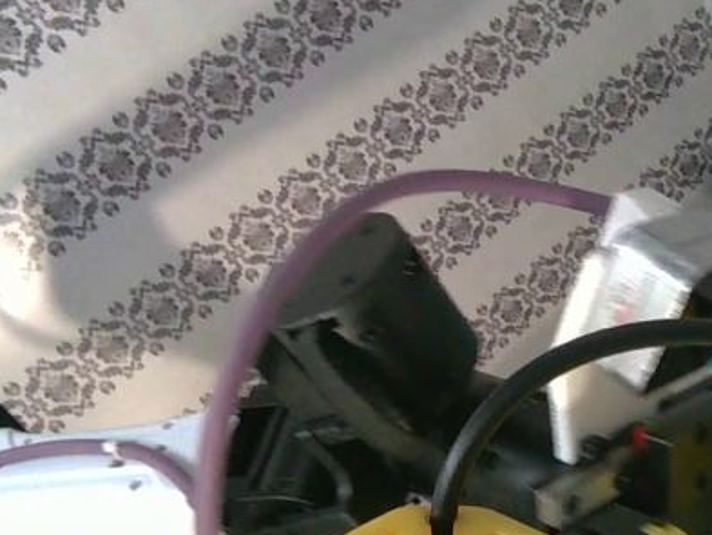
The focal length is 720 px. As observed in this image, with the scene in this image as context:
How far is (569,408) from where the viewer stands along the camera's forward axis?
19.4 cm

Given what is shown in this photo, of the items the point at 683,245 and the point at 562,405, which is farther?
the point at 562,405

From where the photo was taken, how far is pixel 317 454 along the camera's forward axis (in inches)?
10.60

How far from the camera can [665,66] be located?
32.14 inches

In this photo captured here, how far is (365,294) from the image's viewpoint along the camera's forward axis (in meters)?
0.223

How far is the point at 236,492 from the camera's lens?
0.965 ft

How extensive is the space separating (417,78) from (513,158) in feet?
0.486

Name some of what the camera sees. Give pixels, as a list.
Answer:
- black cable (703,330)

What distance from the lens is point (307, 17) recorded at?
68.0 centimetres

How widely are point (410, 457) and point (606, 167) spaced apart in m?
0.679

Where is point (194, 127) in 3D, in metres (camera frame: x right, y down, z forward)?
(-0.148, -0.129, 0.681)

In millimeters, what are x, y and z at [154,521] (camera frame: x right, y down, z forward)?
(-89, 114, 327)

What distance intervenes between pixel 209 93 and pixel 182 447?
42.3 cm

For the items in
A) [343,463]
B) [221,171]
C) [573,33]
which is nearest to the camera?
[343,463]

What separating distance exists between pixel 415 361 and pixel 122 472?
0.573 feet

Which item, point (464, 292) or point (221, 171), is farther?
point (464, 292)

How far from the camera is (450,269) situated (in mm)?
811

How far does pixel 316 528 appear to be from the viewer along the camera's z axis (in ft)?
0.902
